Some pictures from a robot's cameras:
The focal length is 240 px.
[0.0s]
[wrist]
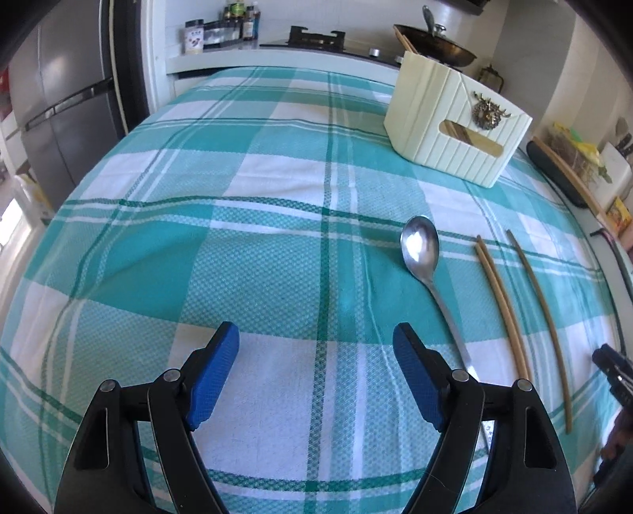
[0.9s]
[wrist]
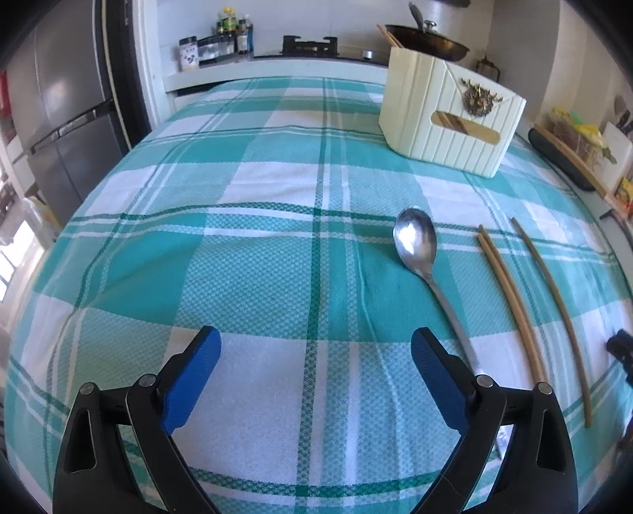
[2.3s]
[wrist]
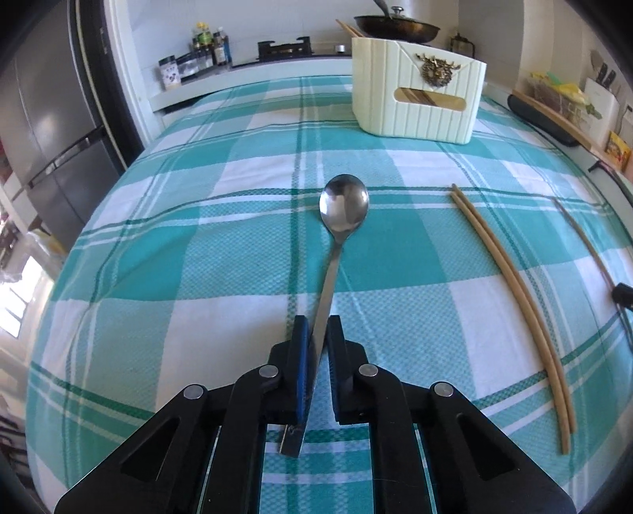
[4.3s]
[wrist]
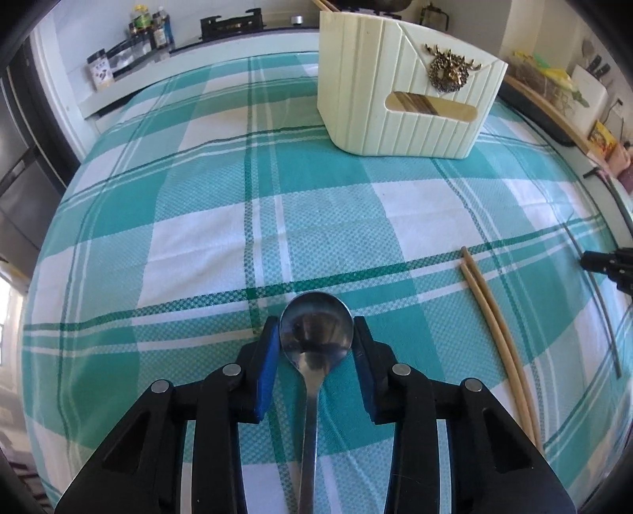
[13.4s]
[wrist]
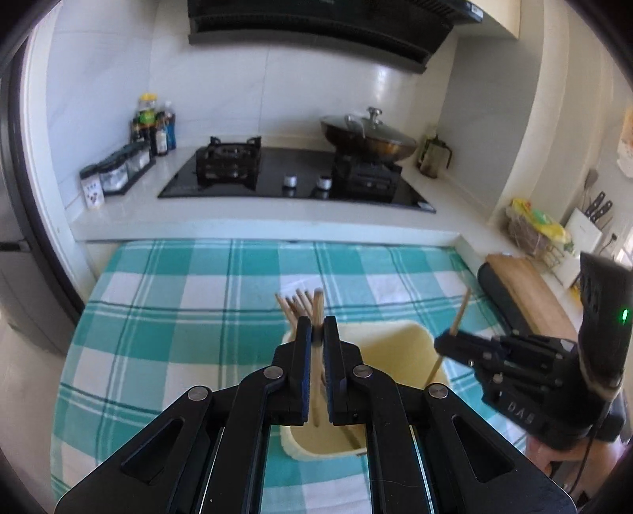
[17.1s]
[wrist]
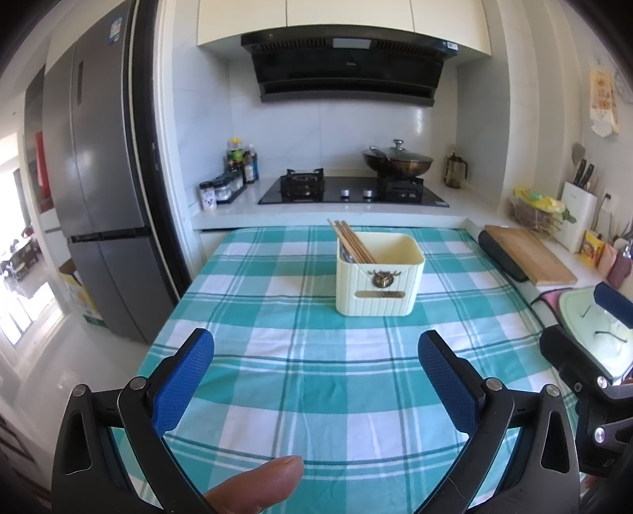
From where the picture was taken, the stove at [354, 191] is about thirty-eight inches away.
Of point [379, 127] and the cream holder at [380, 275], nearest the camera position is the cream holder at [380, 275].
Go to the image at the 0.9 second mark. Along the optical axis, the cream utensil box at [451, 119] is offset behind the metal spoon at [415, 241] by two inches.
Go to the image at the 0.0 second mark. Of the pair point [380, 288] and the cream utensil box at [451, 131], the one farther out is the cream utensil box at [451, 131].
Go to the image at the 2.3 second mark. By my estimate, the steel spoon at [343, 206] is six inches from the camera.
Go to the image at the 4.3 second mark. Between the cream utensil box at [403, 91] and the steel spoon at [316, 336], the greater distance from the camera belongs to the cream utensil box.
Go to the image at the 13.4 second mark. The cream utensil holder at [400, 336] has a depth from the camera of ten inches.
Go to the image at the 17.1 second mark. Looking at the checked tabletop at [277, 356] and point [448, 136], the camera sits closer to the checked tabletop at [277, 356].
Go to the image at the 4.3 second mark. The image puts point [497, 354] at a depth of five inches.
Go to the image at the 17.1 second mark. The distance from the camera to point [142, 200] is twenty-eight inches.
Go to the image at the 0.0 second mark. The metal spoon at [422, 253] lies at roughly six inches from the camera.
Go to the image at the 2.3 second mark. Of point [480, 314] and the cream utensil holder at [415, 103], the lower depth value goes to point [480, 314].
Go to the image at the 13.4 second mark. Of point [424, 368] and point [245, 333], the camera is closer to point [424, 368].
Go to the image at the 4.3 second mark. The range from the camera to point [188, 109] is ten inches.
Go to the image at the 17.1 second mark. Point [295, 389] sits thirteen inches from the camera.
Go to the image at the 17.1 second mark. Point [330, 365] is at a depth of fifteen inches.
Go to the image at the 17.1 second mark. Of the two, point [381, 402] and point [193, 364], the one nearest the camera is point [193, 364].
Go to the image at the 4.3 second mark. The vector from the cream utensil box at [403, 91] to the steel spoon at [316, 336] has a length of seven inches.
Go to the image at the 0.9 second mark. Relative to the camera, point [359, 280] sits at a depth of six inches.
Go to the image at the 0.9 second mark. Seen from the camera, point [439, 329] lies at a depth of five inches.
